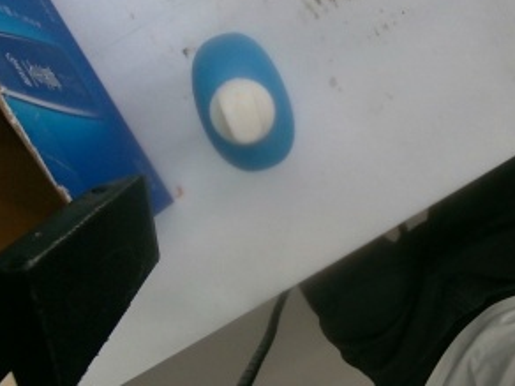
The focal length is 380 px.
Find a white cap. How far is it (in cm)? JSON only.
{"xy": [242, 104], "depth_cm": 18.5}
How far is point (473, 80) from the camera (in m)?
0.394
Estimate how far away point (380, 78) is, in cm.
38.6
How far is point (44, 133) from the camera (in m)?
0.227
